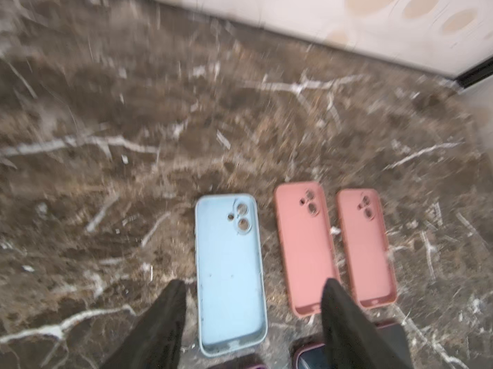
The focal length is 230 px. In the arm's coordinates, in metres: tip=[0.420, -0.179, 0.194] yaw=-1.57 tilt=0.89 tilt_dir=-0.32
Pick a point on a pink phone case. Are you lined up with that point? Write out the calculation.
Pink phone case: pixel (360, 207)
Going straight down, the gripper lands at: (187, 272)
Offset right in the image: about 0.255 m
Offset up in the image: about 0.080 m
Image right, in the arm's axes = (cos(yaw), sin(yaw)) = (cos(-1.57), sin(-1.57)) = (0.001, -1.000)
Image up, in the arm's axes = (-sin(yaw), cos(yaw)) = (1.000, 0.001)
Move = offset right * image right + offset up * image up = 0.255 * (0.001, -1.000) + 0.080 * (1.000, 0.001) = (0.080, -0.255) m
Target = tip + move = (0.420, -0.179) + (0.080, -0.255) = (0.500, -0.434) m
Length of the move = sqrt(0.080^2 + (-0.255)^2) = 0.267 m
Lined up (within 0.02 m)? 0.267 >= 0.02, so no
